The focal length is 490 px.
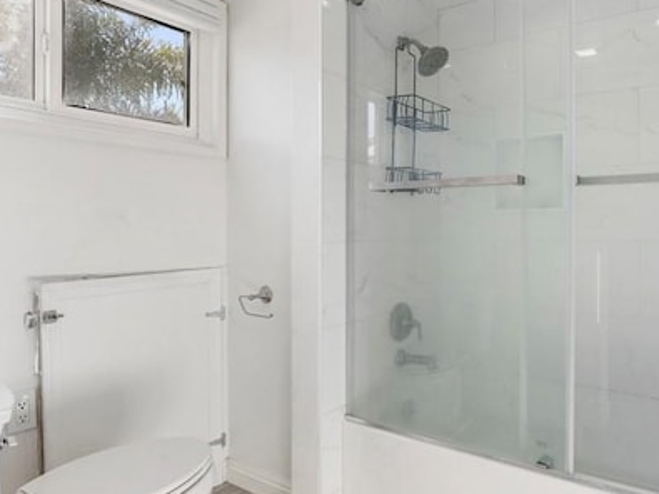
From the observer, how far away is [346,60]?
6.37 ft

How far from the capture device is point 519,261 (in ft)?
5.49

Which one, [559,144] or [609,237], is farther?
[609,237]

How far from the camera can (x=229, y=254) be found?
2317mm

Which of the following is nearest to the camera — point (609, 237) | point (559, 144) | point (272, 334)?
point (559, 144)

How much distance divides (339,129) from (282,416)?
1229mm

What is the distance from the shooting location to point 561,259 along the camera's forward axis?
1.59 metres

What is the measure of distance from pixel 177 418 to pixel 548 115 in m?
1.88

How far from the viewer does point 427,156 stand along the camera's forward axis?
1.87 m

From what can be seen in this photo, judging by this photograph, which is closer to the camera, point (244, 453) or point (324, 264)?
point (324, 264)

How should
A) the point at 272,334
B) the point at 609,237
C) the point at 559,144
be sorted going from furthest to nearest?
1. the point at 272,334
2. the point at 609,237
3. the point at 559,144

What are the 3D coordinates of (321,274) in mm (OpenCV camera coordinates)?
(-22, 100, 1858)

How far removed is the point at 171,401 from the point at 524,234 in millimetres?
1560

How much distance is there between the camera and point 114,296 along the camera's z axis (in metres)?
1.93

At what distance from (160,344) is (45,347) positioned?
42 centimetres

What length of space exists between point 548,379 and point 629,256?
68 cm

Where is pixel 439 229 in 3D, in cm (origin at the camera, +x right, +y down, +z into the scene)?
(43, -7, 186)

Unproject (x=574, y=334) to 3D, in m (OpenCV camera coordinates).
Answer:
(0.87, 0.31, 1.65)

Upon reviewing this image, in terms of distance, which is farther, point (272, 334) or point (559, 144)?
point (272, 334)

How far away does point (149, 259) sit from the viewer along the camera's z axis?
6.72ft

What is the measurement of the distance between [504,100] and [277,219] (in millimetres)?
1039

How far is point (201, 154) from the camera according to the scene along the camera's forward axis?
219cm

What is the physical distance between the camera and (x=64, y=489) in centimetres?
142
